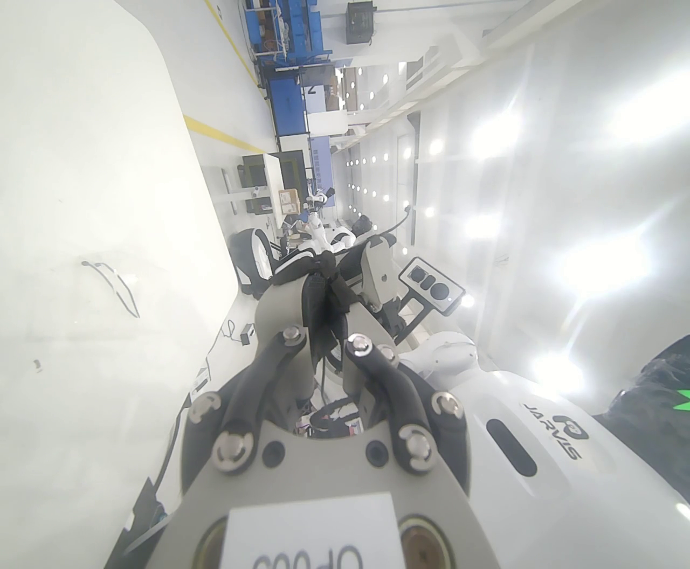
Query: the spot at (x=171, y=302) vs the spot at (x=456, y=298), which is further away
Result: spot at (x=171, y=302)
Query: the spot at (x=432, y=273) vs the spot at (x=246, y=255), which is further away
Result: spot at (x=246, y=255)
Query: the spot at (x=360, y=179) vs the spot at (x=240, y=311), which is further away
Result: spot at (x=360, y=179)
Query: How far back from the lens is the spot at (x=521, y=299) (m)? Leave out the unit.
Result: 4.12
